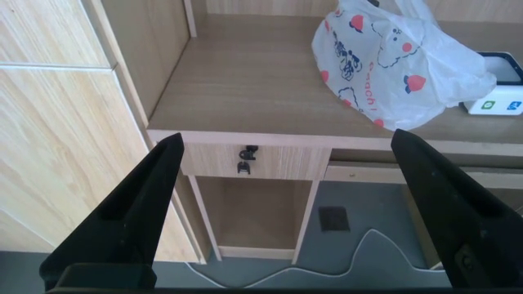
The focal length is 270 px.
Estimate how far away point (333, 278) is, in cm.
96.6
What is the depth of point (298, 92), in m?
0.523
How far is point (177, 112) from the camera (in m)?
0.483
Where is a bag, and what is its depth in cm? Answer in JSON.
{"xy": [393, 61], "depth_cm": 36.8}
